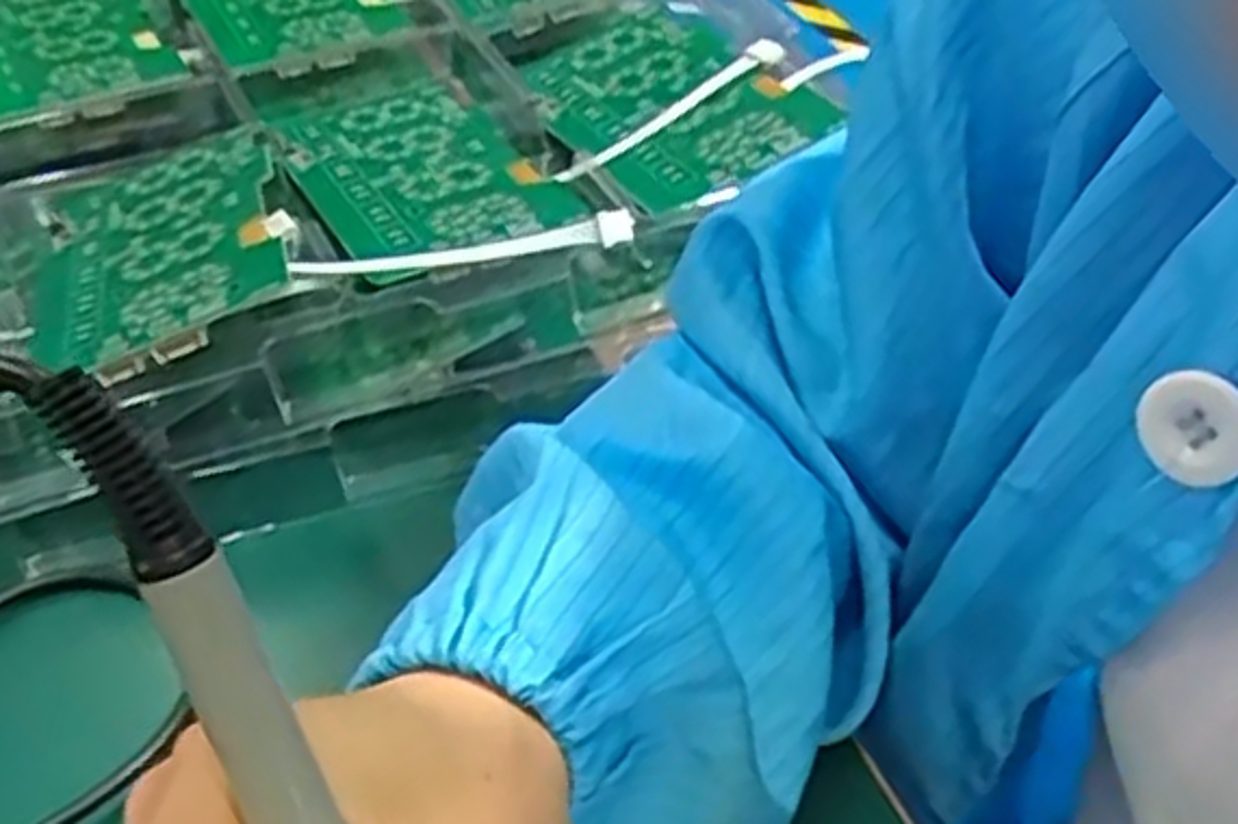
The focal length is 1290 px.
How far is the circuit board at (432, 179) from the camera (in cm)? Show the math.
Edge pixels: (337, 250), (582, 187)
Actual span ≈ 9.3 cm
Span in pixels = √((582 - 337)² + (250 - 187)²) = 253 px
Distance = focal length × actual span / span in pixels = 1290 × 9.3 / 253 = 47.4 cm
